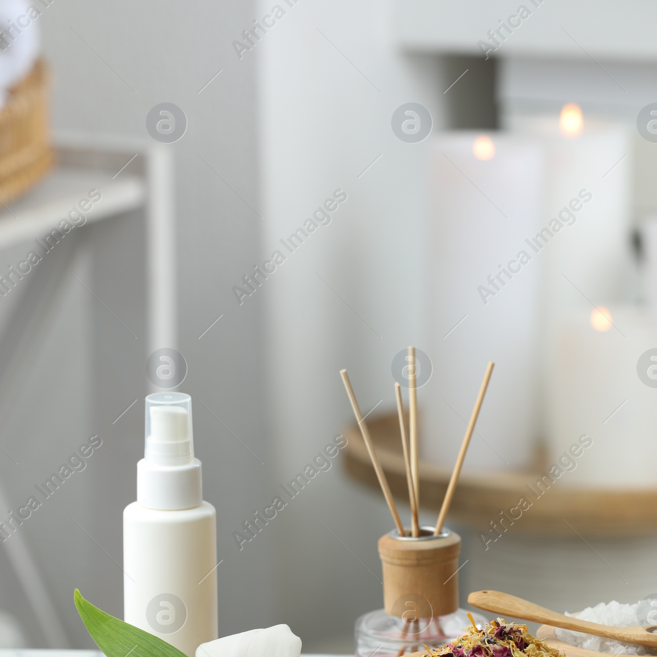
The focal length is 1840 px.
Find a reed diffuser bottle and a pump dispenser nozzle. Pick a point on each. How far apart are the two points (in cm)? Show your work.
Reed diffuser bottle: at (414, 551), depth ≈ 83.0 cm
Pump dispenser nozzle: at (169, 455), depth ≈ 80.8 cm
Difference across the image ≈ 11.7 cm
Depth difference = 83.0 − 80.8 = 2.2 cm
Distance = √(difference across the image² + depth difference²) = √(11.7² + 2.2²) = 11.9 cm
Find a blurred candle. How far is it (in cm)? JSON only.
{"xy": [579, 227], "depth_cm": 122.9}
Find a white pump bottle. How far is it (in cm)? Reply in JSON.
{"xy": [170, 533], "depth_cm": 80.8}
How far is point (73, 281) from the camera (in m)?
1.530
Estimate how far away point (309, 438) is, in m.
1.572
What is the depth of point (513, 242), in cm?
117.9
